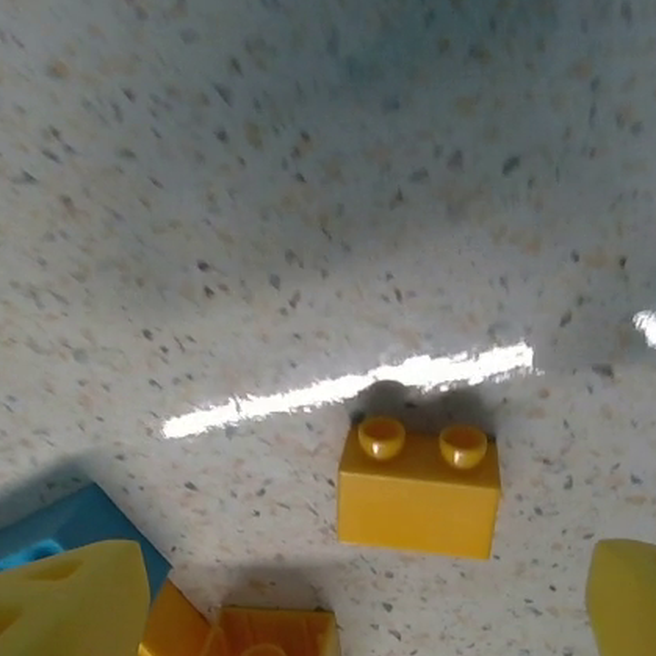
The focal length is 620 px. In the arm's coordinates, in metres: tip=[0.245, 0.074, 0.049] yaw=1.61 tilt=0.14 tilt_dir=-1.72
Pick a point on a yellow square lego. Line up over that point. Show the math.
Yellow square lego: pixel (407, 501)
Where the gripper would land: (385, 454)
Offset right in the picture ≈ 0.005 m
Offset up in the picture ≈ -0.009 m
Picture right, in the arm's axes = (cos(yaw), sin(yaw)) = (cos(1.61), sin(1.61)) = (-0.039, 0.999)
Picture up, in the arm's axes = (-sin(yaw), cos(yaw)) = (-0.999, -0.039)
Move = offset right * picture right + offset up * picture up = 0.005 * (-0.039, 0.999) + (-0.009) * (-0.999, -0.039) = (0.009, 0.005) m
Goal = tip + move = (0.245, 0.074) + (0.009, 0.005) = (0.254, 0.079) m
Distance to move = sqrt(0.009^2 + 0.005^2) = 0.010 m
Lined up before the move (within 0.02 m)? 0.010 < 0.02, so yes
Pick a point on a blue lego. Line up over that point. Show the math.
Blue lego: pixel (80, 520)
Where the gripper would land: (385, 454)
Offset right in the picture ≈ -0.072 m
Offset up in the picture ≈ -0.027 m
Picture right, in the arm's axes = (cos(yaw), sin(yaw)) = (cos(1.61), sin(1.61)) = (-0.039, 0.999)
Picture up, in the arm's axes = (-sin(yaw), cos(yaw)) = (-0.999, -0.039)
Move = offset right * picture right + offset up * picture up = -0.072 * (-0.039, 0.999) + (-0.027) * (-0.999, -0.039) = (0.030, -0.071) m
Goal = tip + move = (0.245, 0.074) + (0.030, -0.071) = (0.275, 0.003) m
Distance to move = sqrt(0.030^2 + (-0.071)^2) = 0.077 m
Lined up before the move (within 0.02 m)? 0.077 >= 0.02, so no
